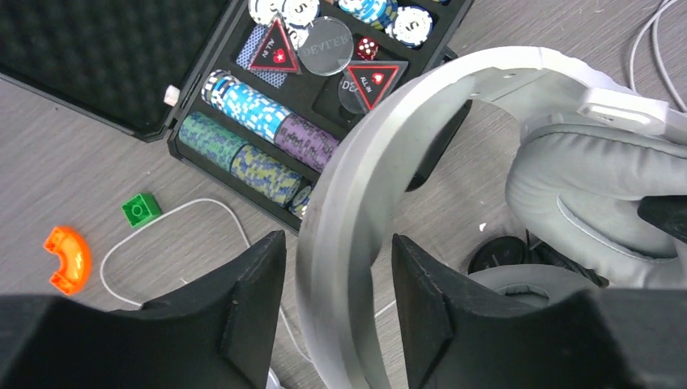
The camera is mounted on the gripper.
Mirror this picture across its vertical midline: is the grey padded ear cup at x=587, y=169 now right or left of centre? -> left
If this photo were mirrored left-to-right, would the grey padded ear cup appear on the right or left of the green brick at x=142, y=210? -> left
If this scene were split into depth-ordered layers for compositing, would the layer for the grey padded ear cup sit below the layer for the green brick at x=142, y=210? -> no
